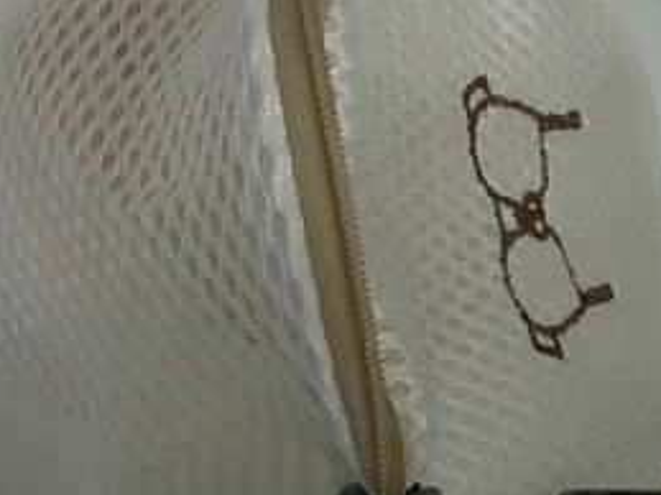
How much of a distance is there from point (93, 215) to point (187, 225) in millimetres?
24

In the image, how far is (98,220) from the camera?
0.552ft

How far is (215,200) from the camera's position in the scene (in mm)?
147

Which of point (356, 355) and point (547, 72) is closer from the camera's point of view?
point (356, 355)

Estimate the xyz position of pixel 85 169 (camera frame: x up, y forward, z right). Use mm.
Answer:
(12, 170, -39)

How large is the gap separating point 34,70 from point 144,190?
1.42 inches

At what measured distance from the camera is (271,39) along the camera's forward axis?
0.139 metres

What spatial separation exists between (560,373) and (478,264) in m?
0.028

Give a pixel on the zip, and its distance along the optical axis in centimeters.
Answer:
(325, 167), 13.6 centimeters

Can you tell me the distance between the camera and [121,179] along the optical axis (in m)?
0.164

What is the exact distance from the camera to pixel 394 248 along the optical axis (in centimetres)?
15.6

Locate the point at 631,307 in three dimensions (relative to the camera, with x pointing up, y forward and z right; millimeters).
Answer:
(-12, 198, 62)

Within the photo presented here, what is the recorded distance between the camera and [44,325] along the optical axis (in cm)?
18.1

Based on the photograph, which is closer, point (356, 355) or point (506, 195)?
point (356, 355)

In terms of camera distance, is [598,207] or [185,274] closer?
[185,274]

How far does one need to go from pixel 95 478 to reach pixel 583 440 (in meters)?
0.090

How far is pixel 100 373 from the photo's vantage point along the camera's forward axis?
0.175 meters

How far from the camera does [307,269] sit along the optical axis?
0.444ft

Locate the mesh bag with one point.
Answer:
(118, 294)
